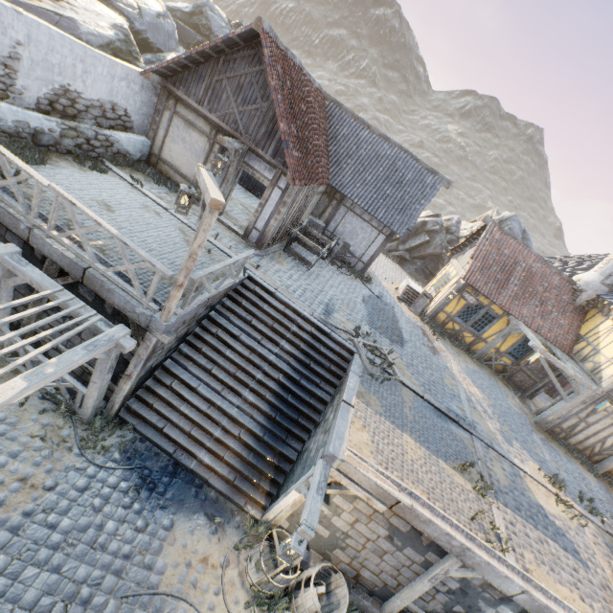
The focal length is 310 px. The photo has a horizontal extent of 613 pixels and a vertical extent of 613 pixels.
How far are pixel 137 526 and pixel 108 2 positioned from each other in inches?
927

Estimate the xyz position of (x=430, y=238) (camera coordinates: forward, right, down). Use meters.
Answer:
(24.08, 9.74, -5.30)

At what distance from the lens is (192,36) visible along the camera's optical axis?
23344 mm

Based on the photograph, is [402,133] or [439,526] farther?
[402,133]

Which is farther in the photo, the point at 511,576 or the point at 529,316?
the point at 529,316

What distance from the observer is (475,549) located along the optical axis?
6.50 m

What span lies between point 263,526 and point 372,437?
3.41 m

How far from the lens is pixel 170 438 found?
25.9ft

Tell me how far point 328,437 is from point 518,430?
397 inches

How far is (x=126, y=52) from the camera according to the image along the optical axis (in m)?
13.2

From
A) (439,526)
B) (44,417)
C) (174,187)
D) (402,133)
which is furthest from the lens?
(402,133)

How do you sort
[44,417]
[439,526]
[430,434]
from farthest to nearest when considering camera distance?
[430,434] → [44,417] → [439,526]

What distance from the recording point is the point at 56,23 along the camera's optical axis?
34.3ft

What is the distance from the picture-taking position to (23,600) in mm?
4996

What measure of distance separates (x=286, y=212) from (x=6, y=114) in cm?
802

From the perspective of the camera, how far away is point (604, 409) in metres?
13.0

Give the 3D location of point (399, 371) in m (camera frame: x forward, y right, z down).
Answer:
(10.80, 3.29, 2.28)

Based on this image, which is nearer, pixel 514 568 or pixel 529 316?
pixel 514 568

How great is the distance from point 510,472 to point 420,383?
3657 millimetres

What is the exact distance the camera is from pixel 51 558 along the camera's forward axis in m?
5.48

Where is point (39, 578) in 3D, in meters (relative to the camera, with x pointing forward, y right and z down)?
(5.25, -4.57, 4.66)

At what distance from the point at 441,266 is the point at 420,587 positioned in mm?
20275

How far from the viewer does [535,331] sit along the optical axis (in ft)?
49.6
